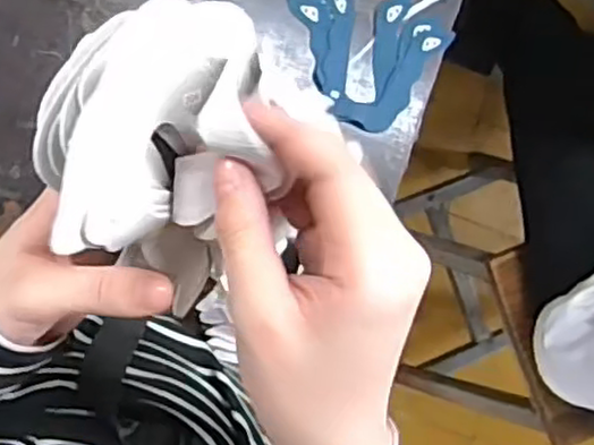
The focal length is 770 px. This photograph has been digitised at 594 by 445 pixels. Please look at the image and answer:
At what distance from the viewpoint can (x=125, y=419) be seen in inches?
15.46

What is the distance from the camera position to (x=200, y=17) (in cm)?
27.2

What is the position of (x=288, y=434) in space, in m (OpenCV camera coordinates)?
(-0.004, 0.075, 0.288)

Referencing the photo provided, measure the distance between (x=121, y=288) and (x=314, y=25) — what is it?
460 millimetres

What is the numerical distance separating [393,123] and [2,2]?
1.203 feet

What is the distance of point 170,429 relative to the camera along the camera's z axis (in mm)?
393

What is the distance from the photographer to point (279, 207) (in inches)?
11.53

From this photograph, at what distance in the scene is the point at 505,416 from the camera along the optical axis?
131.2 centimetres

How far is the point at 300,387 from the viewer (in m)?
0.27

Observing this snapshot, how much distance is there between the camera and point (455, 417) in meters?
1.57

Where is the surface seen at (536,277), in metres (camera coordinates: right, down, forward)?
(0.288, 0.064, 1.012)

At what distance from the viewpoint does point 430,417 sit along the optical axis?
1584 millimetres

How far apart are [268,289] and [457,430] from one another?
1.39 metres

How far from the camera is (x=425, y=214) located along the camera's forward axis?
1.41 meters

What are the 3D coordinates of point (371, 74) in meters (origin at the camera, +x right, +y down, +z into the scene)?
(0.067, -0.137, 0.716)

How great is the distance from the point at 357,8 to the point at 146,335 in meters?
0.39
